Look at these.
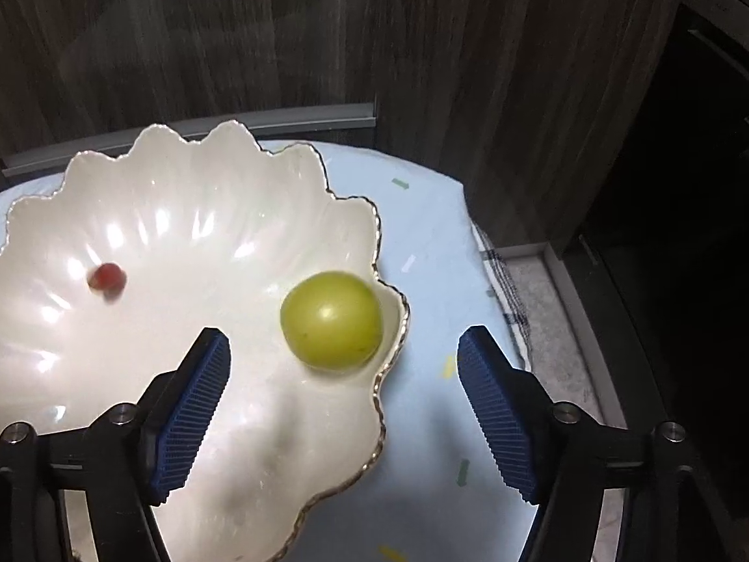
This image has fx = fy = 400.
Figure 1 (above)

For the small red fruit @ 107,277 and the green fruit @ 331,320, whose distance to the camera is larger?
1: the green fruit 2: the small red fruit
2
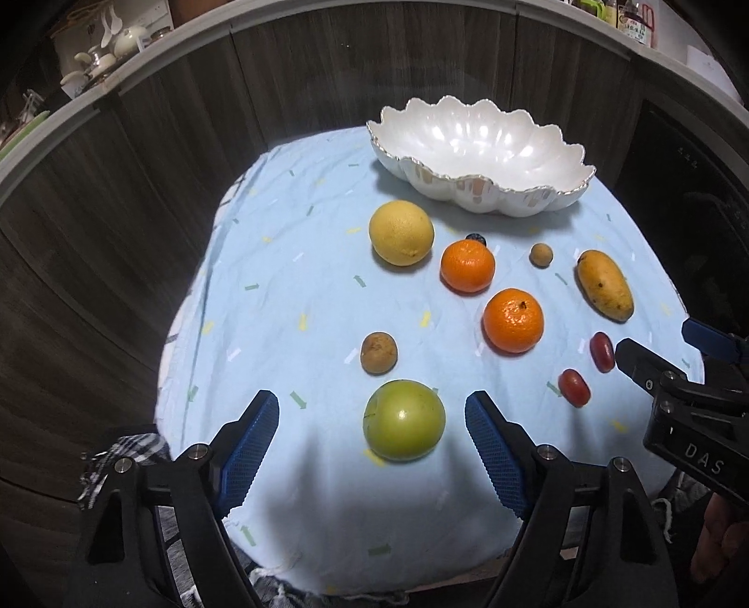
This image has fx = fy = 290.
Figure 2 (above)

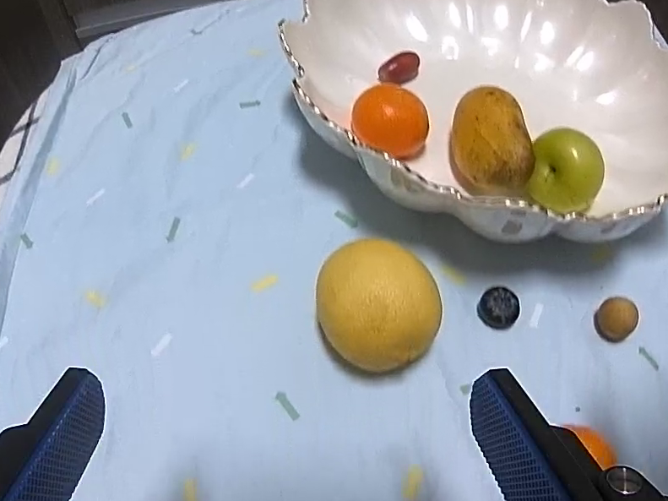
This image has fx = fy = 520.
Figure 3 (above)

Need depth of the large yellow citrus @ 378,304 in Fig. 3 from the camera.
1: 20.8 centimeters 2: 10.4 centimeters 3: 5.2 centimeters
1
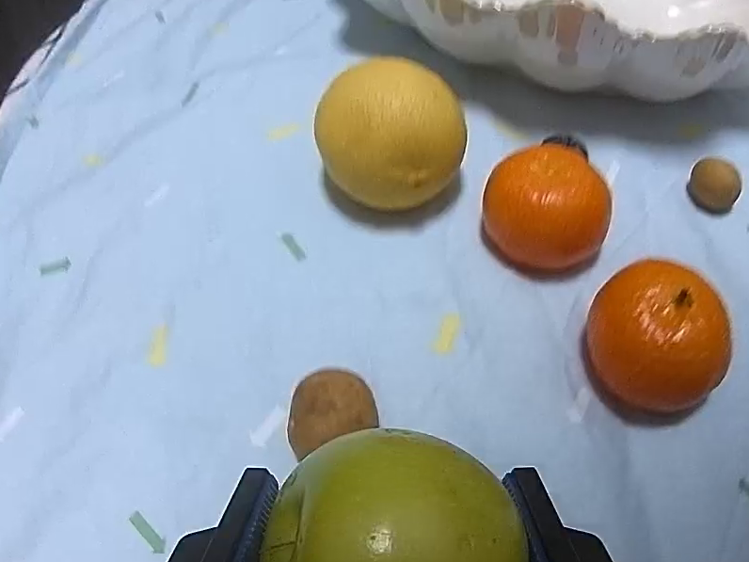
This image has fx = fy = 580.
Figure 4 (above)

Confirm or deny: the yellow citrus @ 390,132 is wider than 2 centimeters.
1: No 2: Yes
2
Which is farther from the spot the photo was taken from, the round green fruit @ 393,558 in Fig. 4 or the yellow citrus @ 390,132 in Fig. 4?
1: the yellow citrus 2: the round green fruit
1
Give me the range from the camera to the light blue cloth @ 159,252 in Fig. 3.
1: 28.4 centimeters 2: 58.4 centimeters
1
